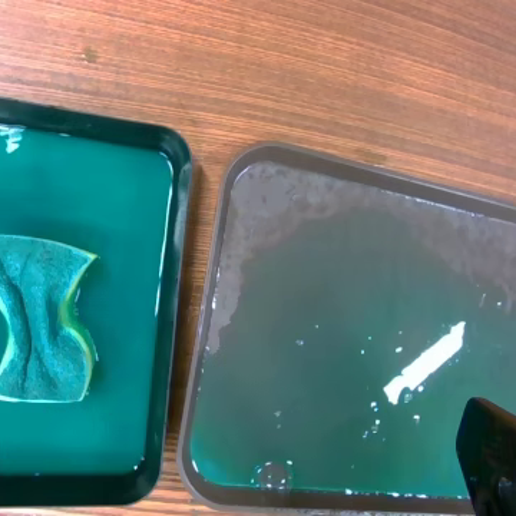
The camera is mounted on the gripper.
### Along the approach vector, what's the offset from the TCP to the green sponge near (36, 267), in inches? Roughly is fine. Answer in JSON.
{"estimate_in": 8}

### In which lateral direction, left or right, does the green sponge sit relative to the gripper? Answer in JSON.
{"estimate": "left"}

